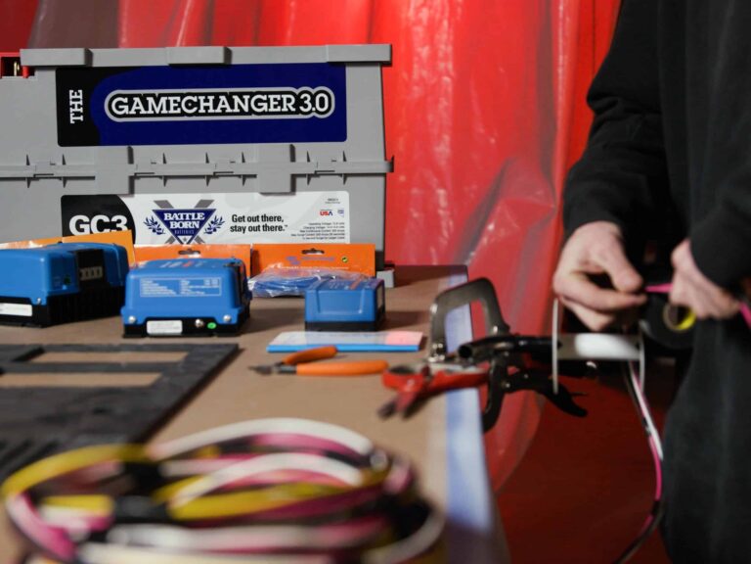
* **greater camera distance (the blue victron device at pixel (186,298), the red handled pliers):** the blue victron device
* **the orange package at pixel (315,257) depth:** 1.587 m
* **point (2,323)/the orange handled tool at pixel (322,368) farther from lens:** point (2,323)
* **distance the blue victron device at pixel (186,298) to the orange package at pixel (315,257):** 0.370 m
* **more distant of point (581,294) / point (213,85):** point (213,85)
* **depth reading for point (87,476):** 0.755 m
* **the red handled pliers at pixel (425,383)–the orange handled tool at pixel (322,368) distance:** 0.115 m
